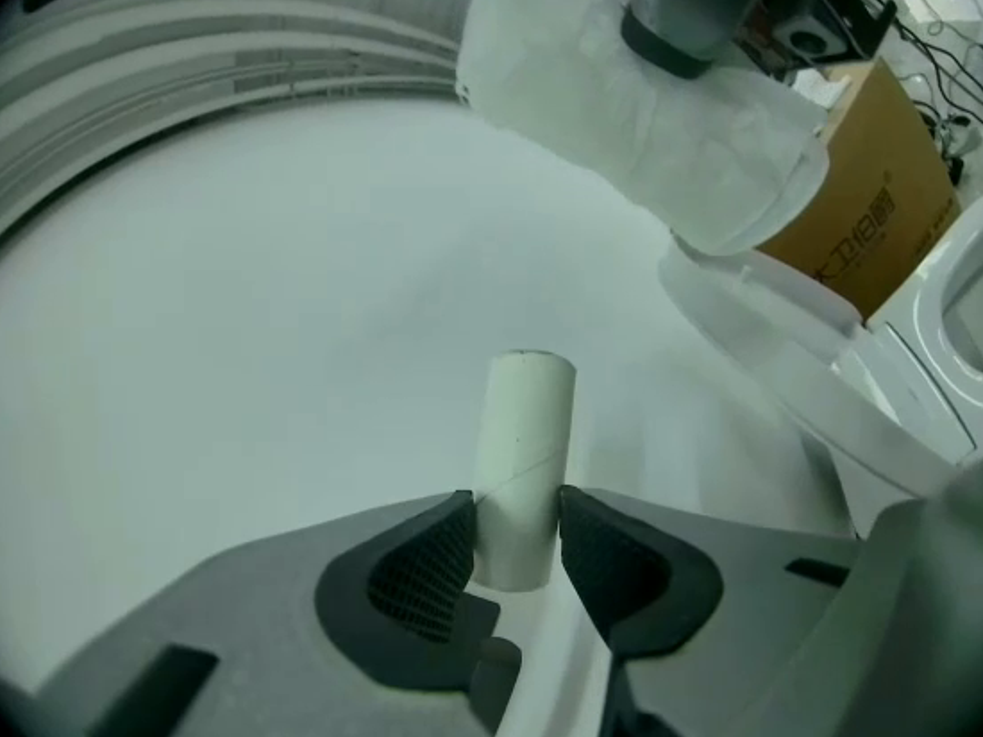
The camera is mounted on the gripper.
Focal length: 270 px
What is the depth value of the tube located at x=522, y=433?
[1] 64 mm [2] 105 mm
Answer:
[2] 105 mm
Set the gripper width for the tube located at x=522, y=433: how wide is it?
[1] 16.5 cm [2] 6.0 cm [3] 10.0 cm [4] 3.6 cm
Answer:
[4] 3.6 cm
